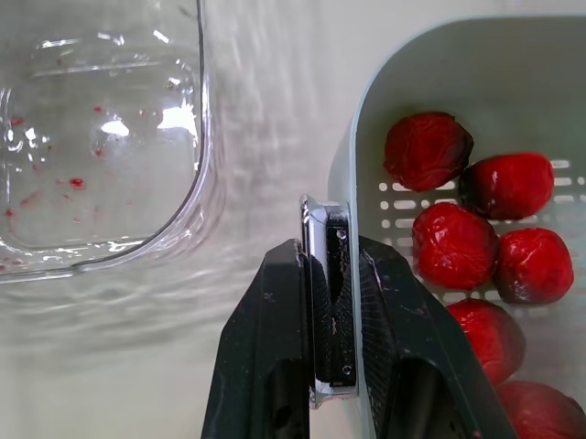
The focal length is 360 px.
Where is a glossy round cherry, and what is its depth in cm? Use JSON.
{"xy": [428, 146], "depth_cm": 12.3}
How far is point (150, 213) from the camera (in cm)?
18.7
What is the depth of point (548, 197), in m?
0.13
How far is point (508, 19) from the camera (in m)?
0.08
